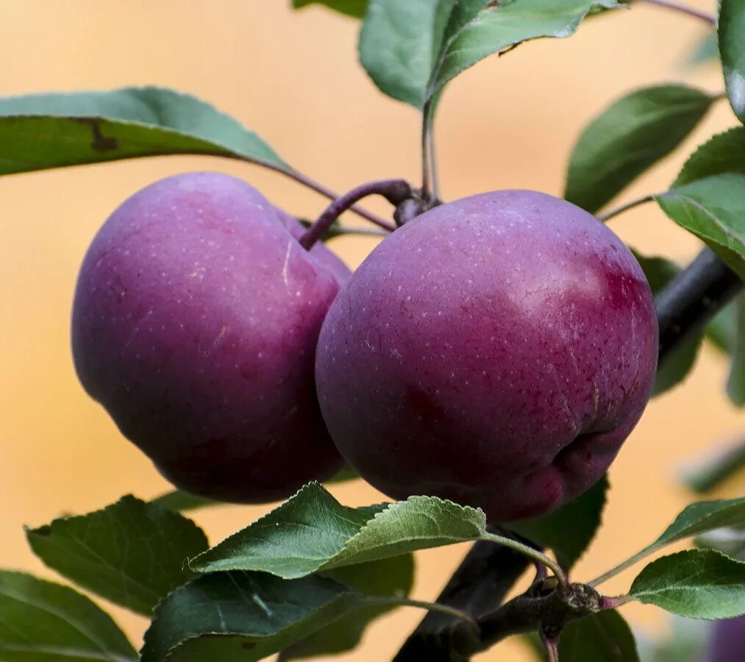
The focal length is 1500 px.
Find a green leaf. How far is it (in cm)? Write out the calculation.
Location: (340, 535)
Edges: (193, 559), (483, 514)
Apparent span = sqrt((483 - 193)^2 + (559 - 514)^2) = 293 px
Actual span: about 5.7 cm
Depth = focal length * actual span / apparent span = 1500 * 5.7 / 293 = 29.2 cm
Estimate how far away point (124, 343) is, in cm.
34.3
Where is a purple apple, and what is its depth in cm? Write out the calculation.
Location: (489, 354)
Edges: (334, 435), (643, 274)
Apparent span = sqrt((643 - 334)^2 + (435 - 274)^2) = 348 px
Actual span: about 7.2 cm
Depth = focal length * actual span / apparent span = 1500 * 7.2 / 348 = 31.0 cm
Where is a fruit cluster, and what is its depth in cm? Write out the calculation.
Location: (371, 347)
Edges: (72, 325), (653, 365)
Apparent span = sqrt((653 - 72)^2 + (365 - 325)^2) = 582 px
Actual span: about 12.5 cm
Depth = focal length * actual span / apparent span = 1500 * 12.5 / 582 = 32.2 cm
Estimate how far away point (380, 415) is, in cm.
30.9
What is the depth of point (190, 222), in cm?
34.9
